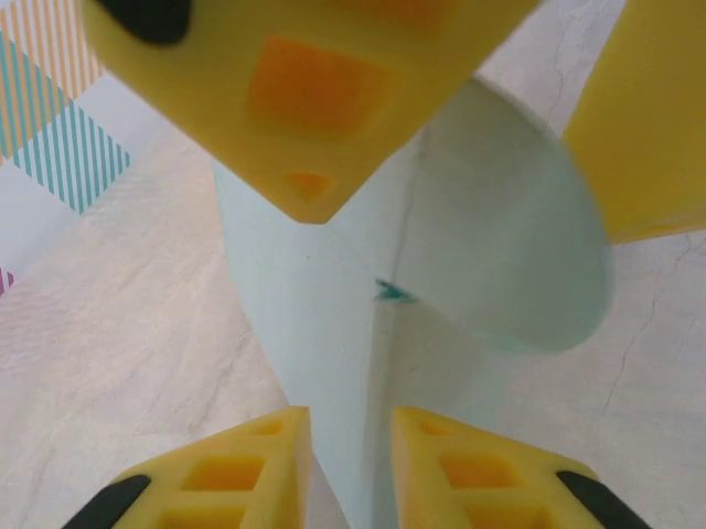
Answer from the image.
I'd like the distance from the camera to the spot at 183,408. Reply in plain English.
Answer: Depth: 0.229 m.
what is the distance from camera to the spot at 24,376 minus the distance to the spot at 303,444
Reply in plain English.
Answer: That's about 0.236 m.
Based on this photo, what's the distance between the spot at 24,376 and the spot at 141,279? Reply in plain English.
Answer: Somewhere around 0.111 m.
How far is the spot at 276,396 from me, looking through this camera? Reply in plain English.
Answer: Maybe 0.208 m.
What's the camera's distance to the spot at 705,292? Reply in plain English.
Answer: It's roughly 0.152 m from the lens.
